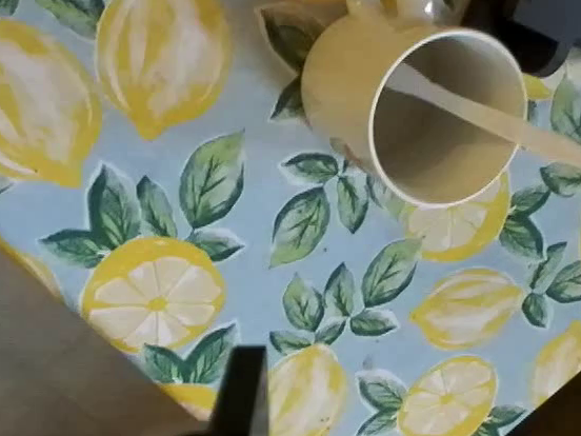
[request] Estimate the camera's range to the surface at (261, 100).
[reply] 42.5 cm
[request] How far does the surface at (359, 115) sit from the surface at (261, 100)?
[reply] 8.6 cm
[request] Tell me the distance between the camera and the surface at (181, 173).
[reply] 42.5 cm
